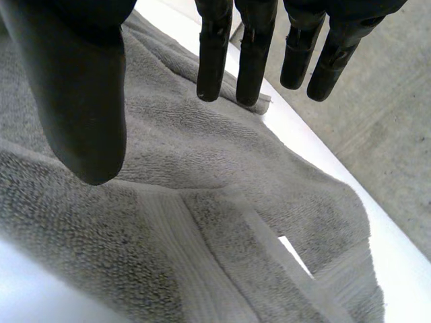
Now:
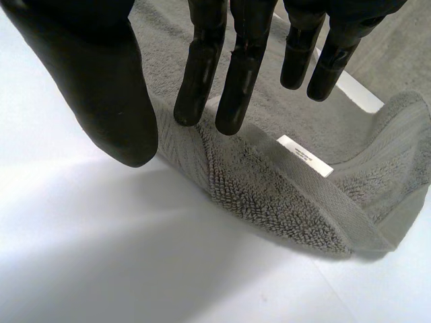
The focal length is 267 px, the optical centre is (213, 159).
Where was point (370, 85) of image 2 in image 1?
[352, 168]
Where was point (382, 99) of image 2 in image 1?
[362, 184]
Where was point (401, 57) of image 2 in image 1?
[381, 147]
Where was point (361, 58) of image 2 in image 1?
[345, 140]
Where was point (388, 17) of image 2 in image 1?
[372, 109]
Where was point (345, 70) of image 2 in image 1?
[329, 149]
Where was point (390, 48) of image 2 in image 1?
[372, 137]
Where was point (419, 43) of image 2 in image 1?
[398, 138]
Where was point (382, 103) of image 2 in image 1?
[362, 188]
